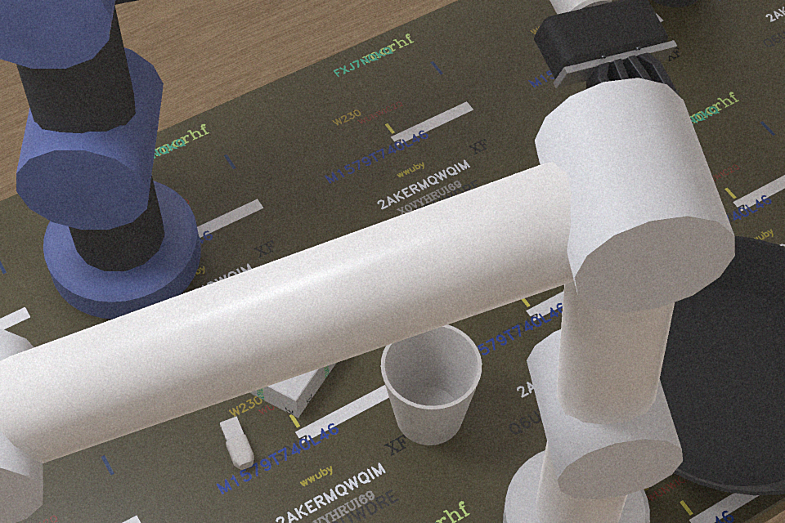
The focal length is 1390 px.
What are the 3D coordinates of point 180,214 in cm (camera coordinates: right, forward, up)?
(-18.3, 120.1, 4.1)

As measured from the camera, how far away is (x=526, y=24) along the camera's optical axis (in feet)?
4.51

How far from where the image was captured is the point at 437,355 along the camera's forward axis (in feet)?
3.63

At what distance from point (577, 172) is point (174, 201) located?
583 mm

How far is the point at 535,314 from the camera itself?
1.18m

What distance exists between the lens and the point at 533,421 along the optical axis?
1.13 metres

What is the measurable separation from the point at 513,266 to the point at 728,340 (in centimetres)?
51.0

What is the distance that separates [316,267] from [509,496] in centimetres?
38.8

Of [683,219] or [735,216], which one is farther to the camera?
[735,216]

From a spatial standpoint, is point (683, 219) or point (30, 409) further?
point (30, 409)

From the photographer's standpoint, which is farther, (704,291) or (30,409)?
(704,291)

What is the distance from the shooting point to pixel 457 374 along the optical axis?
111.0 centimetres

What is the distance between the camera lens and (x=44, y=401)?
0.76 metres

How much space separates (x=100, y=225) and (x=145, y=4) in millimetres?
1714

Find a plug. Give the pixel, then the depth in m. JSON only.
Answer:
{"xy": [237, 444], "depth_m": 1.098}

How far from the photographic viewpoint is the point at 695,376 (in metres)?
1.14

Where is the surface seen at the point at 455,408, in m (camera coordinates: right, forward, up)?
(0.048, 1.051, -0.111)

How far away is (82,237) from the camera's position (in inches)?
44.75
